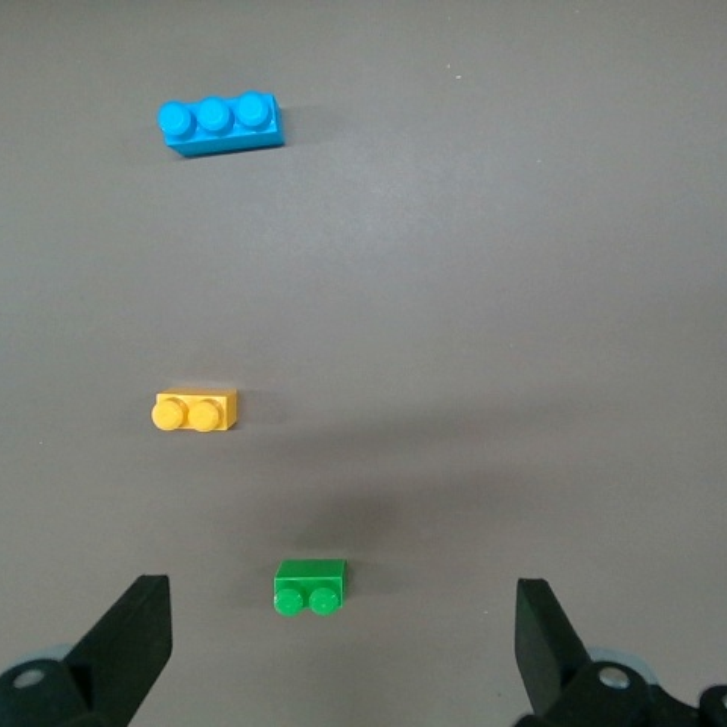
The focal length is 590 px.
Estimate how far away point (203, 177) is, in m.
0.52
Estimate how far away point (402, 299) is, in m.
0.54
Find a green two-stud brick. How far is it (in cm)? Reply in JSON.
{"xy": [309, 588], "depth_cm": 53.3}
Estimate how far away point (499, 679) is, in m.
0.59
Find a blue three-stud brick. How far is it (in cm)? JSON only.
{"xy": [220, 123], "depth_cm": 47.6}
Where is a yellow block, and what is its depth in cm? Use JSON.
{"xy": [194, 411], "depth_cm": 50.5}
